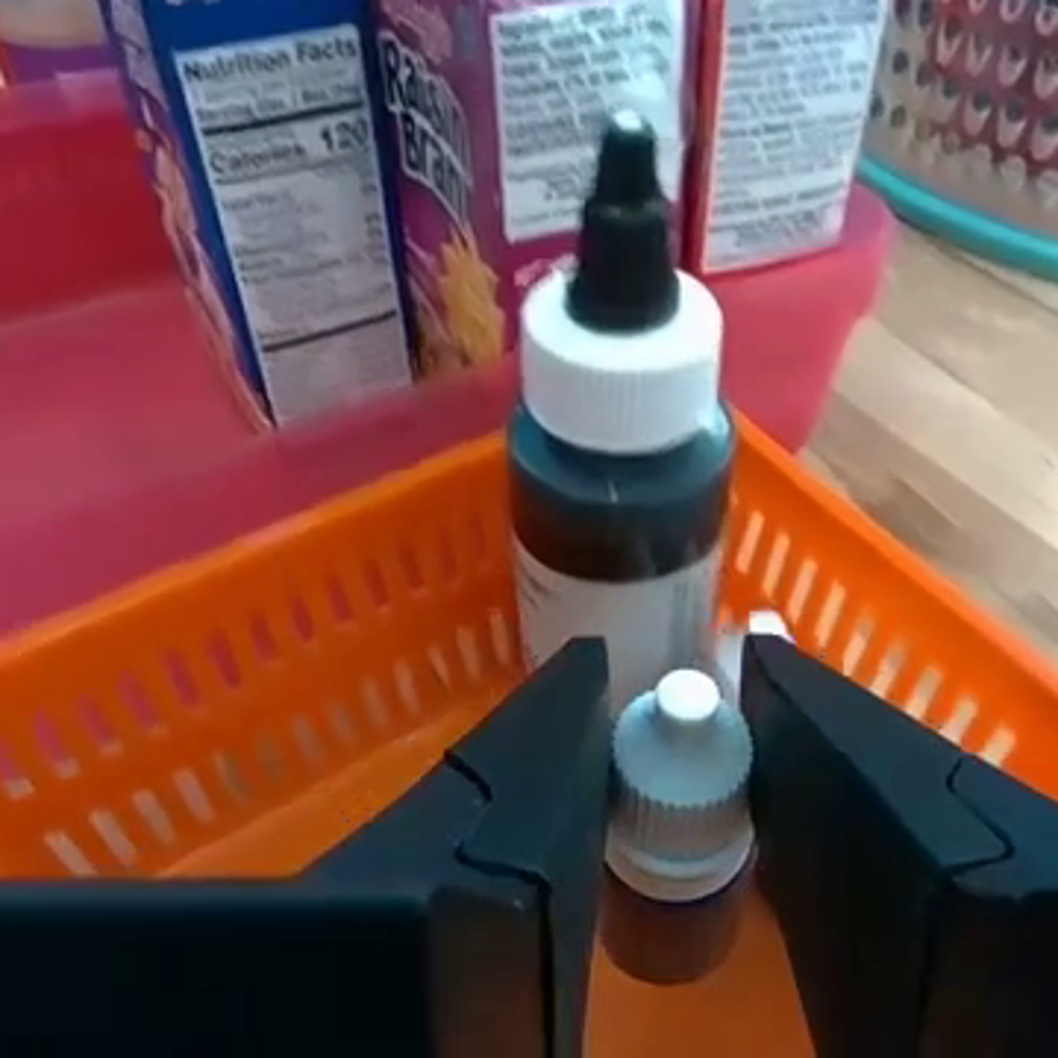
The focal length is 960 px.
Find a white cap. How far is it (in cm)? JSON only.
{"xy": [683, 739], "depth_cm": 9.2}
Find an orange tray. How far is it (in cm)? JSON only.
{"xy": [174, 736], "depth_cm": 16.0}
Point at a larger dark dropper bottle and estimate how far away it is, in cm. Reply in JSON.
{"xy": [618, 424], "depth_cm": 12.5}
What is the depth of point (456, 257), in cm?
19.6
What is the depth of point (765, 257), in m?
0.203
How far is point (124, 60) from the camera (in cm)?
21.3
